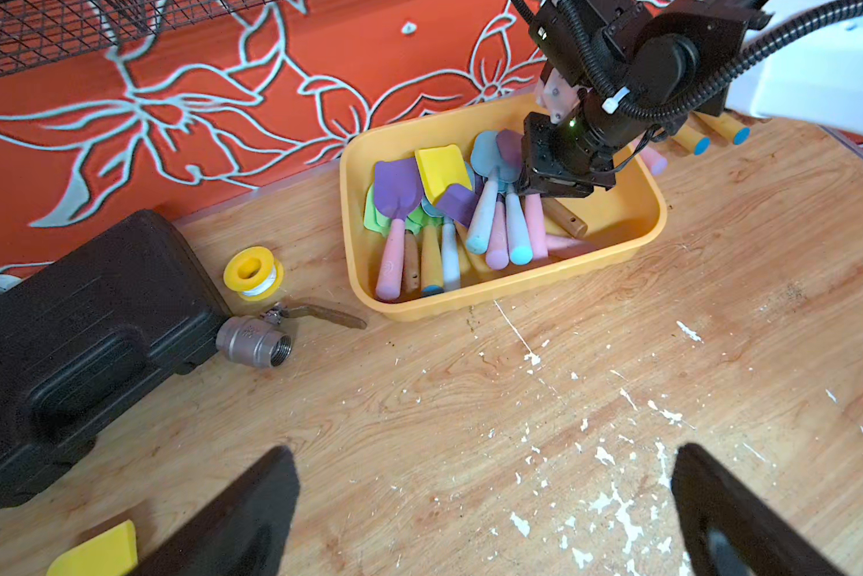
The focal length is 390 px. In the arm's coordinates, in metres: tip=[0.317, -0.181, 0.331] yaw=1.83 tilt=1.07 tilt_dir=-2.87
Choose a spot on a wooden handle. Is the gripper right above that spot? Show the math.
Wooden handle: pixel (557, 213)
Spot straight below the gripper: (492, 511)
Error right in the image ≈ 0.088 m
Error up in the image ≈ 0.292 m
Image right, in the arm's axes = (cos(yaw), sin(yaw)) = (cos(1.83), sin(1.83)) = (-0.256, 0.967)
Image up, in the arm's axes = (-sin(yaw), cos(yaw)) = (-0.967, -0.256)
Move = error right × image right + error up × image up = 0.088 × (-0.256, 0.967) + 0.292 × (-0.967, -0.256) = (-0.305, 0.010) m
Goal = tip + move = (0.317, -0.181) + (-0.305, 0.010) = (0.012, -0.171) m
Length of the move = √((-0.305)² + 0.010²) = 0.305 m
Lined up (within 0.02 m)? 0.305 ≥ 0.02, so no
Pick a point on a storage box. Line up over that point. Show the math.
Storage box: pixel (626, 213)
Spot straight below the gripper: (492, 511)
Error right in the image ≈ 0.177 m
Error up in the image ≈ 0.298 m
Image right, in the arm's axes = (cos(yaw), sin(yaw)) = (cos(1.83), sin(1.83)) = (-0.256, 0.967)
Image up, in the arm's axes = (-sin(yaw), cos(yaw)) = (-0.967, -0.256)
Move = error right × image right + error up × image up = 0.177 × (-0.256, 0.967) + 0.298 × (-0.967, -0.256) = (-0.333, 0.095) m
Goal = tip + move = (0.317, -0.181) + (-0.333, 0.095) = (-0.016, -0.086) m
Length of the move = √((-0.333)² + 0.095²) = 0.346 m
Already lined up (within 0.02 m)? 0.346 ≥ 0.02, so no
